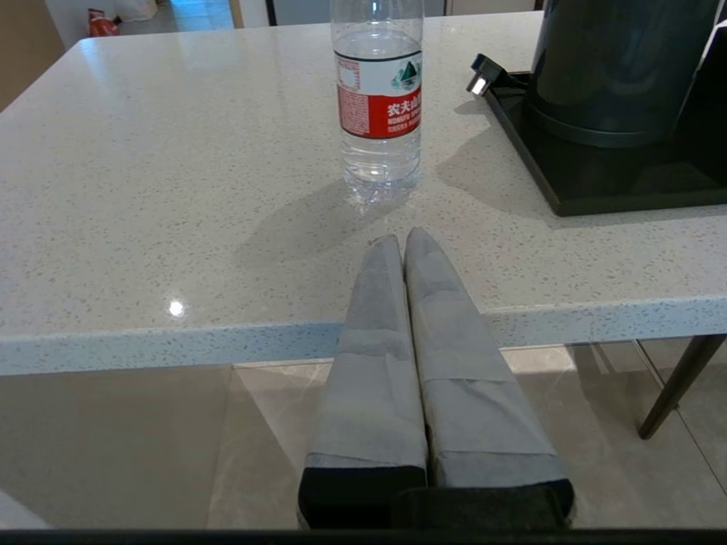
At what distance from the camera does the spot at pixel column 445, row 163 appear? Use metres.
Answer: 0.455 m
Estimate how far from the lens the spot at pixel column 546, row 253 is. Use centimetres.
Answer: 36.1 cm
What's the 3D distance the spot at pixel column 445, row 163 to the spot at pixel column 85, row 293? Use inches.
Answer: 12.4 in
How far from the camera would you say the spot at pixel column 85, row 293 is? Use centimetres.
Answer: 35.0 cm
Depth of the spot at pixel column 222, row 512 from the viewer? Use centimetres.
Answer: 117.8 cm
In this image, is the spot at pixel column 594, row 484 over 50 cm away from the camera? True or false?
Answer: true
